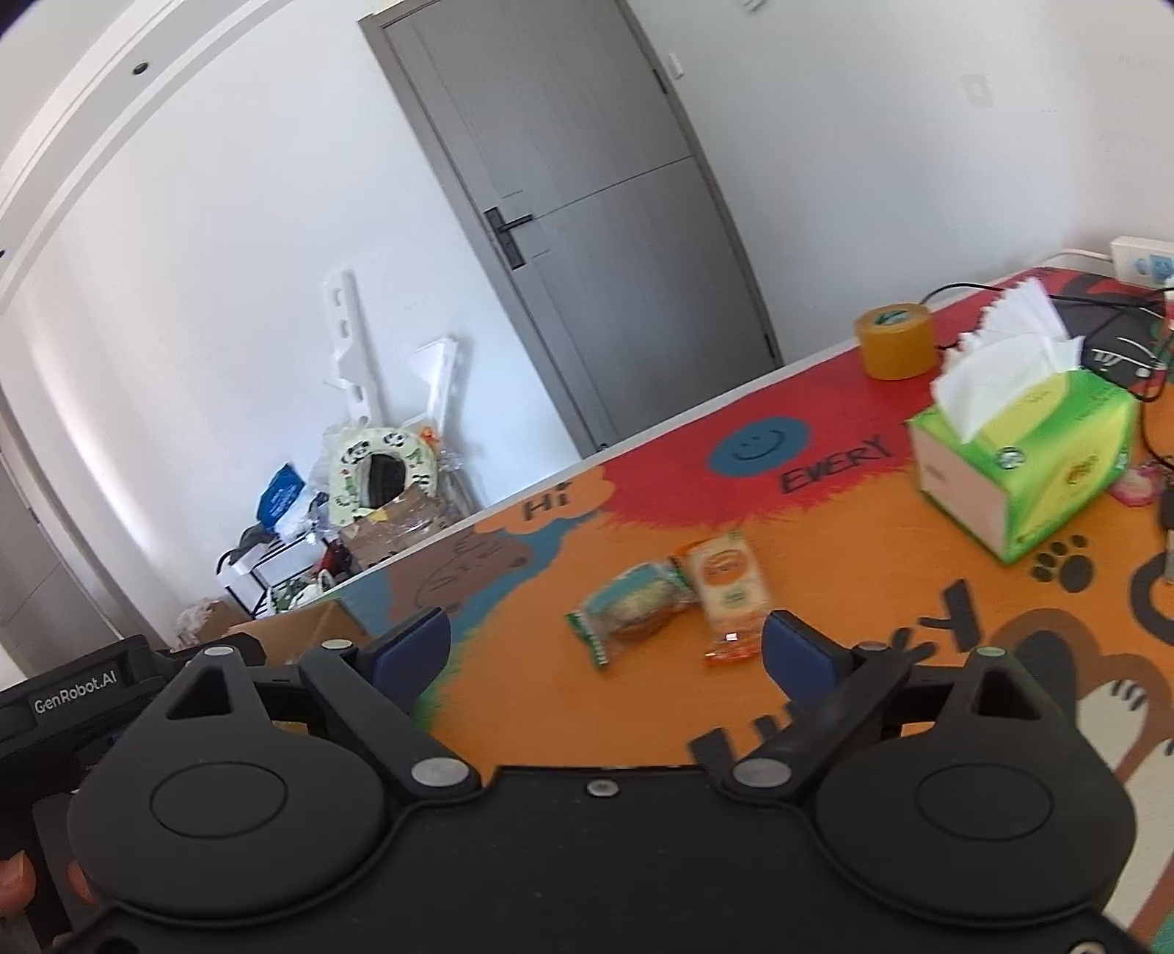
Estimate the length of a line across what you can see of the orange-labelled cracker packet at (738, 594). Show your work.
Real size ≈ 3.8 cm
Opposite edges: (701, 604), (767, 588)
Size in the image = √((767 − 701)² + (604 − 588)²) = 68 px
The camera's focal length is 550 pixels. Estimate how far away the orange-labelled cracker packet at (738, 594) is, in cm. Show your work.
Depth = focal length × real size ÷ size in the image = 550 × 3.8 ÷ 68 = 30.7 cm
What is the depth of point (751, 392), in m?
0.556
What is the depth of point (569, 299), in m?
1.799
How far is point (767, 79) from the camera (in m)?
0.977
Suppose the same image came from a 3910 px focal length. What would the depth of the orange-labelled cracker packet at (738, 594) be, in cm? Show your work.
Depth = focal length × real size ÷ size in the image = 3910 × 3.8 ÷ 68 = 218.5 cm
